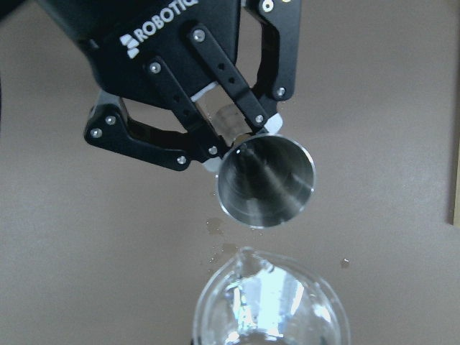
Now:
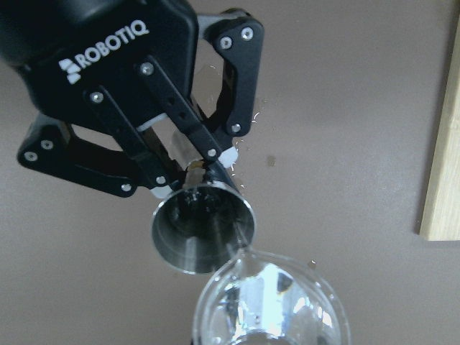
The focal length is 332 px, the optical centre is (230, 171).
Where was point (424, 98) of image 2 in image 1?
[443, 85]
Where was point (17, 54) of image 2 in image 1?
moved
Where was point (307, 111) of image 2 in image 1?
[326, 108]
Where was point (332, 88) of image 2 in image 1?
[349, 82]
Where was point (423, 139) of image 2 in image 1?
[447, 126]
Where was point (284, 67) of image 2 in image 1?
[300, 66]
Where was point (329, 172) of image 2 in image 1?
[354, 167]
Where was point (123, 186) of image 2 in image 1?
moved
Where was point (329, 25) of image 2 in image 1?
[341, 22]
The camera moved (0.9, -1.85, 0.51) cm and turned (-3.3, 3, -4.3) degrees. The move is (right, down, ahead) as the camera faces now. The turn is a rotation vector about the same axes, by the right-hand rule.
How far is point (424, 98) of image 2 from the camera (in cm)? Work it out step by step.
In image 1: (443, 85)
Lens distortion: small
Without the rotation = (443, 85) rotated by (3.3, -3, 4.3) degrees = (429, 83)
Disparity in y = 83 - 98 = -15 px
Pixels from centre = 83 - 171 = -88 px
Depth = (focal length * move down - pixels from centre * move ahead) / disparity = (332 * (-1.85) - (-88) * 0.51) / (-15) = (-614.2 - (-44.88)) / (-15) = -569.32 / (-15) = 38.0 cm
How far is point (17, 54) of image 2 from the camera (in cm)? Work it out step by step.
In image 1: it moved, so can't triangulate
Depth ≈ 11.6 cm
